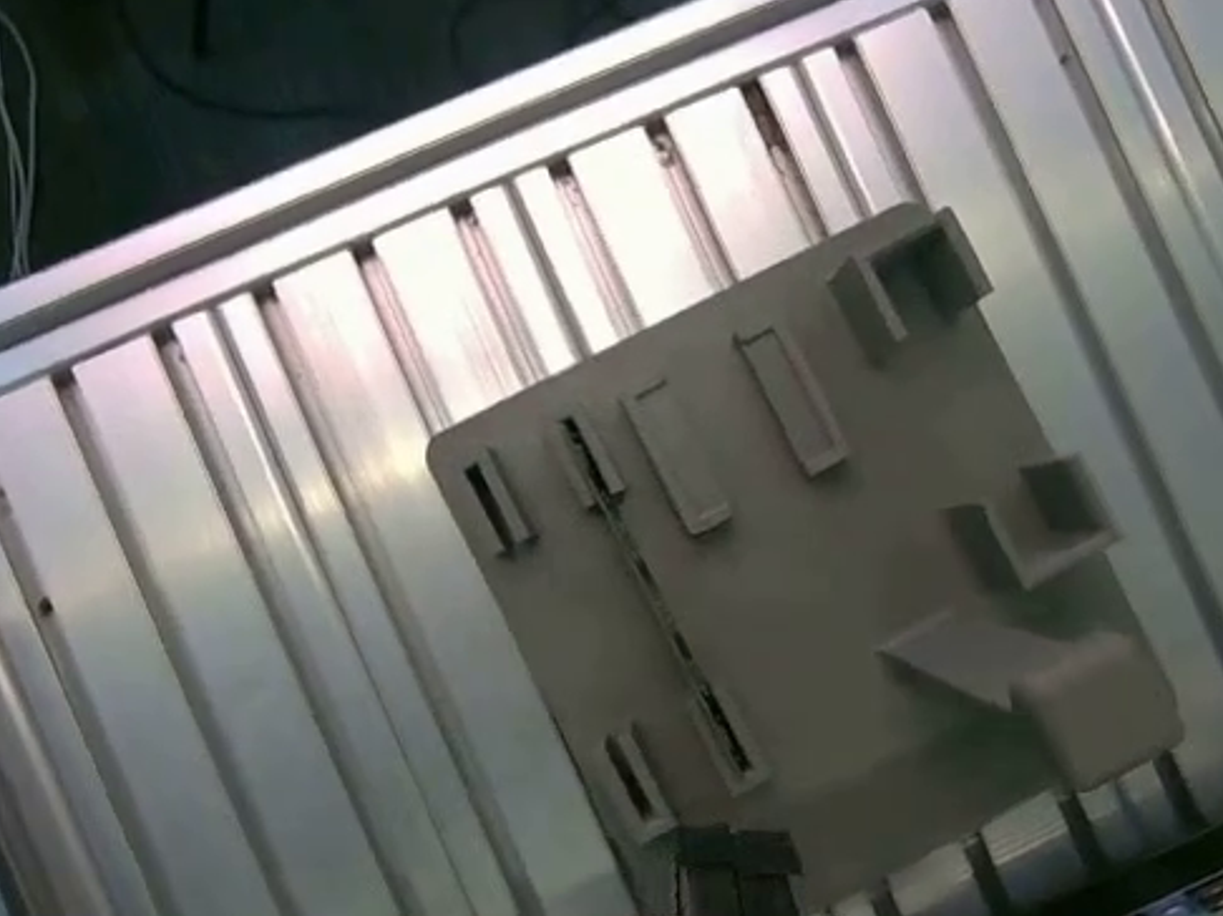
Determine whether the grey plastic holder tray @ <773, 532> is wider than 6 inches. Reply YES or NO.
YES
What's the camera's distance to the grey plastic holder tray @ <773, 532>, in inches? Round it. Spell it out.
fourteen inches
